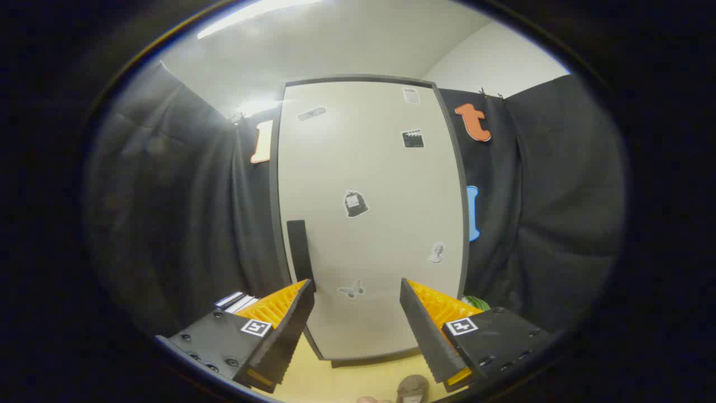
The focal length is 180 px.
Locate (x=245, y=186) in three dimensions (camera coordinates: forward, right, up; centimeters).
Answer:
(88.9, -66.7, 14.8)

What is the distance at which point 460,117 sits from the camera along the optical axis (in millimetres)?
838

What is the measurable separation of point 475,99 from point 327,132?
106.3cm

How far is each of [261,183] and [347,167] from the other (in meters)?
0.80

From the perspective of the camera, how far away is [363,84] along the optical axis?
329 millimetres

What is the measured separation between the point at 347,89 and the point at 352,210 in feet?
1.01

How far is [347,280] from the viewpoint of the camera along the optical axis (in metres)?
0.31

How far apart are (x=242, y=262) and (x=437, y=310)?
3.695ft

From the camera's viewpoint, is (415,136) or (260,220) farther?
(260,220)

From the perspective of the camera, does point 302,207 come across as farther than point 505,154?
No

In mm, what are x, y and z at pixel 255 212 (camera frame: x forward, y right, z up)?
(892, -590, -27)

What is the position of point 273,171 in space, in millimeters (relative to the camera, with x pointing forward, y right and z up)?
(306, -165, 79)

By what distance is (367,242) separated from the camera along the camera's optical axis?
1.040 ft

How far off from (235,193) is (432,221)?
104.2 centimetres

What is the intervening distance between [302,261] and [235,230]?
869mm

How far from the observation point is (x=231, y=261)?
32.76 inches

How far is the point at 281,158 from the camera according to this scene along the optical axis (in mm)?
308

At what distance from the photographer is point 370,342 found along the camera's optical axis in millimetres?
314

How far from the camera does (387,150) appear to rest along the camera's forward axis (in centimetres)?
32.4

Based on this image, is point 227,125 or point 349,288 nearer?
point 349,288

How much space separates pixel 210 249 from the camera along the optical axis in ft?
2.40
